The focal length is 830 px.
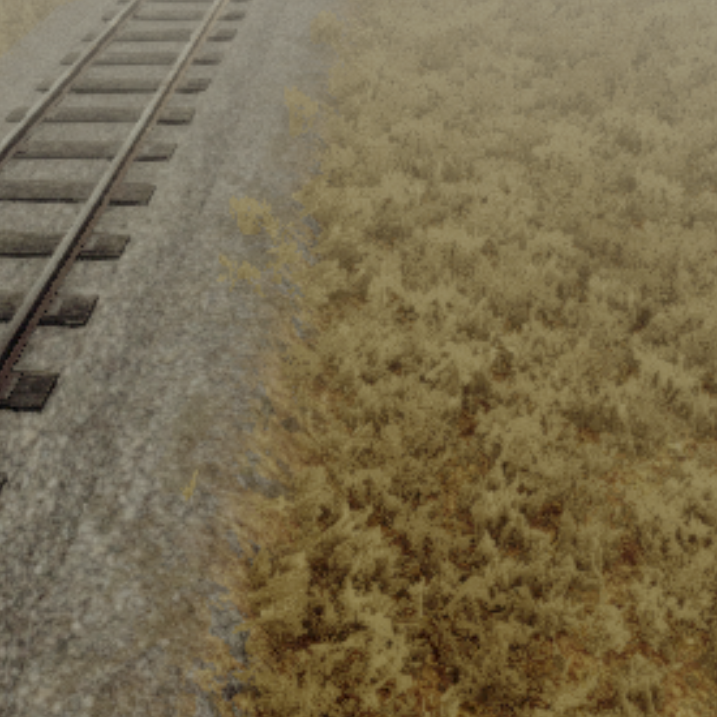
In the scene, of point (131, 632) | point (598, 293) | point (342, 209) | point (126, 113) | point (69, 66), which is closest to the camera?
point (131, 632)

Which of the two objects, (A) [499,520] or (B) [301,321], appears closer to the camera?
(A) [499,520]

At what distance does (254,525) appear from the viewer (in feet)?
19.2

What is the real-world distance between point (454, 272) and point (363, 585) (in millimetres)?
3676

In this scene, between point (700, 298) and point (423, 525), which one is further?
point (700, 298)

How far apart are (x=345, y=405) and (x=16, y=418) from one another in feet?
8.60

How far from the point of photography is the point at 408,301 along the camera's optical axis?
7945 millimetres

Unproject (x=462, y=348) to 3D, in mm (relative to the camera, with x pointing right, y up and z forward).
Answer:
(805, 106, 7135)

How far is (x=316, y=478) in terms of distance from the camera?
6.35m

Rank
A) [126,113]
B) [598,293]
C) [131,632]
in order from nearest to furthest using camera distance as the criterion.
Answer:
[131,632], [598,293], [126,113]

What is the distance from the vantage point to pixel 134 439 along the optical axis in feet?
20.1

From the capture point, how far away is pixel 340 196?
357 inches

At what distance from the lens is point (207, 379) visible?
671 centimetres

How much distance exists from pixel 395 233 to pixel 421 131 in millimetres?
1758

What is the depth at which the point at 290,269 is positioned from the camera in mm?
8155

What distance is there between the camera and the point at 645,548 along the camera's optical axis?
6.01m

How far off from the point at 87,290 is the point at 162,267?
811 millimetres

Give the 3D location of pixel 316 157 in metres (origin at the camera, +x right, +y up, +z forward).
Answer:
(-0.55, 2.49, 10.23)

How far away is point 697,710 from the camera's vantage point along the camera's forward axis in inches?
214

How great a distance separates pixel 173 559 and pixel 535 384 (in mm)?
3365

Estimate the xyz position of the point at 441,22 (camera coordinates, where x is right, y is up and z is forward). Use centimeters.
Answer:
(129, 550, 1369)

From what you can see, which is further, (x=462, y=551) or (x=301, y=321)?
(x=301, y=321)

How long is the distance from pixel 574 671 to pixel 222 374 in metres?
3.22
